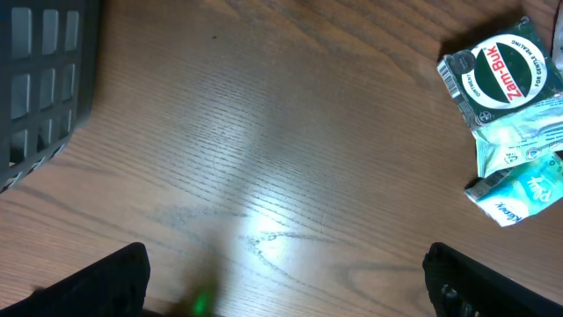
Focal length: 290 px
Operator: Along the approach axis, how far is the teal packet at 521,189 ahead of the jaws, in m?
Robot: 0.145 m
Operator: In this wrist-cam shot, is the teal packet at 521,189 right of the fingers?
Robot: yep
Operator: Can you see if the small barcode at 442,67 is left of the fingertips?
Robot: nope
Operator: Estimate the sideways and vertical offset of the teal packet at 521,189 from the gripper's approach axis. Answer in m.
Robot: 0.213 m to the right, then 0.063 m down
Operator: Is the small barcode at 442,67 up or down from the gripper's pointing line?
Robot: up
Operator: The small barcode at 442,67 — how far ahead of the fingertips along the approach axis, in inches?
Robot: 6.6 in
